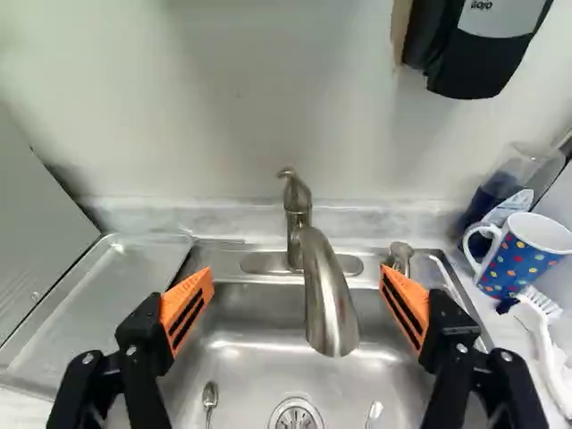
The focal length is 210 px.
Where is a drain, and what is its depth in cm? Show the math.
Location: (295, 413)
Endpoints: (273, 412), (318, 412)
Span in pixels = 318 - 273 = 45 px
Physical span ≈ 9.6 cm
Distance from the camera = focal length * physical span / span in pixels = 210 * 9.6 / 45 = 44.8 cm
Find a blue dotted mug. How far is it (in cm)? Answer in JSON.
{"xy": [531, 243], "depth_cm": 29.5}
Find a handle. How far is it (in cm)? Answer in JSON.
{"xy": [492, 228], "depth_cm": 34.1}
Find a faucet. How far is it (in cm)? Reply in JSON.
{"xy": [332, 330], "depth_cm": 18.5}
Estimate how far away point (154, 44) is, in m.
0.307
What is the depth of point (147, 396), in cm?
8.5
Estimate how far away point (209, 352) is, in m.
0.513
